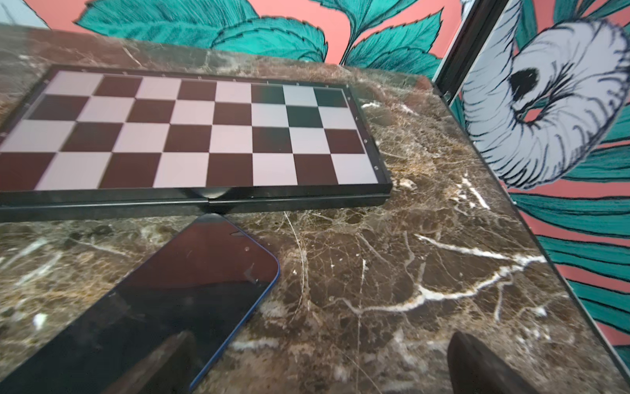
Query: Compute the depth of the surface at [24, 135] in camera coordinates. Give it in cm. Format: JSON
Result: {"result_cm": 18.5}
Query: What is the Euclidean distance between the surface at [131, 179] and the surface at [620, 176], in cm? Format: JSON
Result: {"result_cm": 40.2}
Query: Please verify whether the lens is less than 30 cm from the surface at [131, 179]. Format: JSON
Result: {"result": true}
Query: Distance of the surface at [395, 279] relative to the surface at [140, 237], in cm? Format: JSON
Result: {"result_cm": 18.3}
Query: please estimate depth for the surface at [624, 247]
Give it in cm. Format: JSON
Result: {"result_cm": 22.6}
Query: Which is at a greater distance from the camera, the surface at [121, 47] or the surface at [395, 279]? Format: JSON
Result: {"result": "surface at [121, 47]"}
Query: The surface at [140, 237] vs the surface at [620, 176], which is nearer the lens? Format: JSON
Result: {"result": "surface at [140, 237]"}
